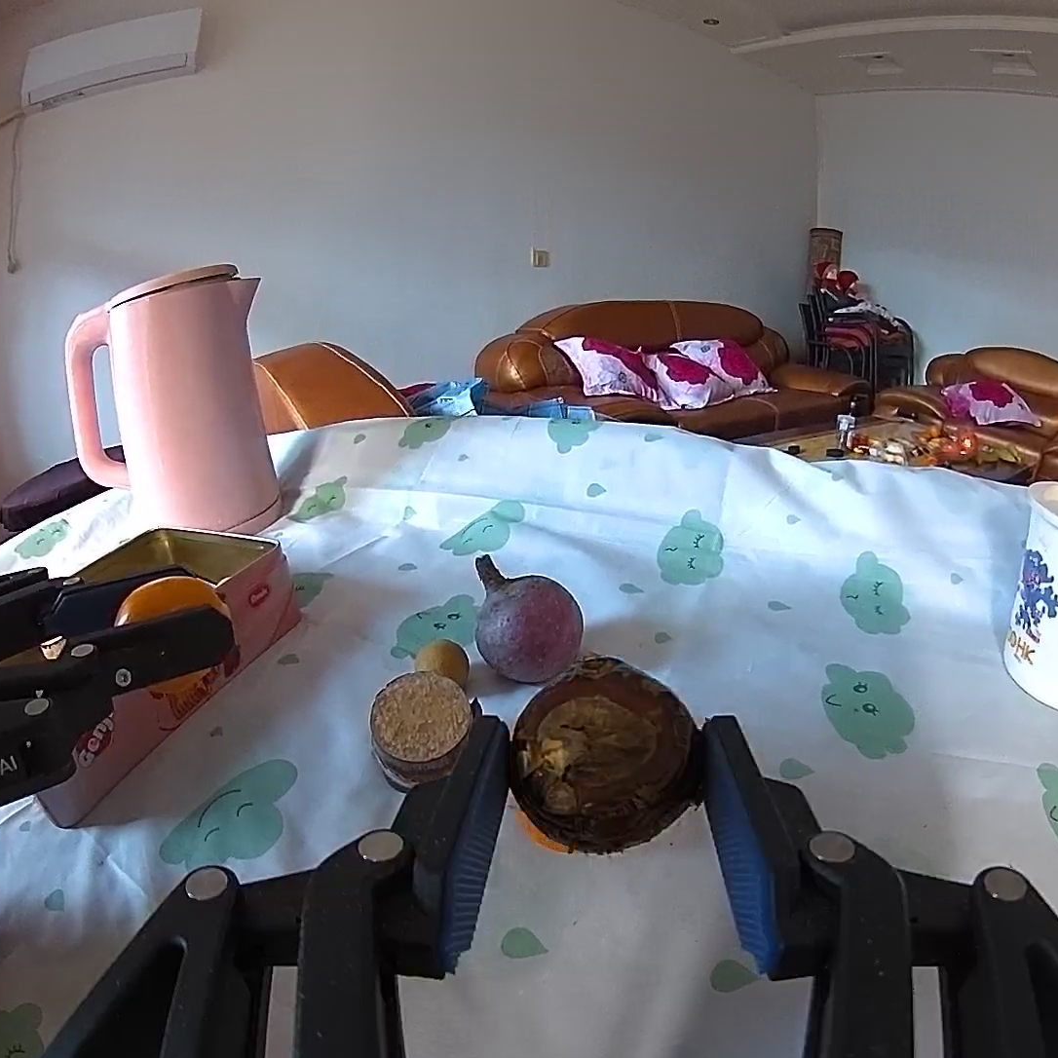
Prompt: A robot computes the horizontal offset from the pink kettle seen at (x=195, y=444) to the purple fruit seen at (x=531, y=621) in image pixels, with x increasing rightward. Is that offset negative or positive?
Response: Positive

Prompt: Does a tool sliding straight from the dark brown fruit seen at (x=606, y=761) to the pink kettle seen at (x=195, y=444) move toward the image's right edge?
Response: No

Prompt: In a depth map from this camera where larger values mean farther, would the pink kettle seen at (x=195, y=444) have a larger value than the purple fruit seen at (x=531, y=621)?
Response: Yes

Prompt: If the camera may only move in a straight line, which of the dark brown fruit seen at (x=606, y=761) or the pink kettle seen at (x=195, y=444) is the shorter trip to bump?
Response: The dark brown fruit

